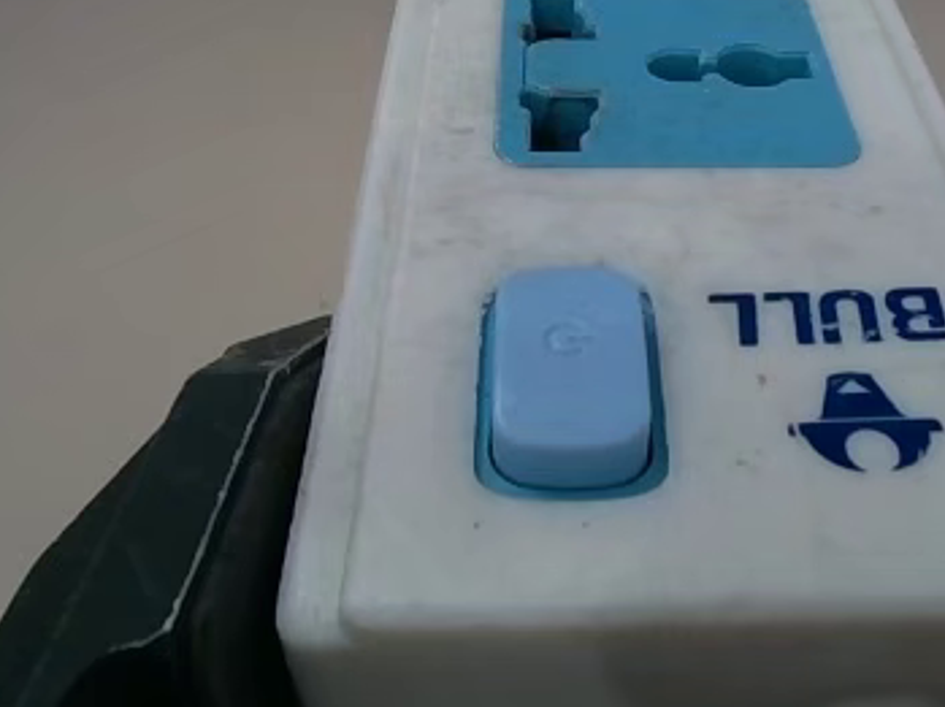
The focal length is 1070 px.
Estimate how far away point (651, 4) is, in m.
0.110
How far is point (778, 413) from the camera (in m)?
0.071
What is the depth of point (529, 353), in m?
0.070
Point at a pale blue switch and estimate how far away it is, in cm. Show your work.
Position in the image: (569, 388)
Opposite edges: (480, 381), (659, 381)
Apparent span = 659 − 480 = 179 px
True span ≈ 1.1 cm
Distance = focal length × true span / apparent span = 1070 × 1.1 / 179 = 6.6 cm
